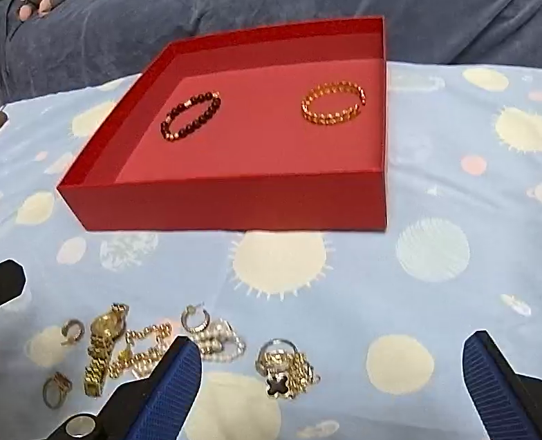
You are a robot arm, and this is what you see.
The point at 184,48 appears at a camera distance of 44.8 centimetres.
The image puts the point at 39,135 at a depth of 47.6 centimetres.
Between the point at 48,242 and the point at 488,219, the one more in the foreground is the point at 488,219.
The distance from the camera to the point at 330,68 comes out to 41.6 centimetres.
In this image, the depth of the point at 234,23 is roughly 83.8 centimetres.
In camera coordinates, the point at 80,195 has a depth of 29.6 centimetres.
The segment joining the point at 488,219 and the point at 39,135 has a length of 50.2 centimetres.
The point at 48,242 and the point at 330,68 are 31.7 centimetres apart.
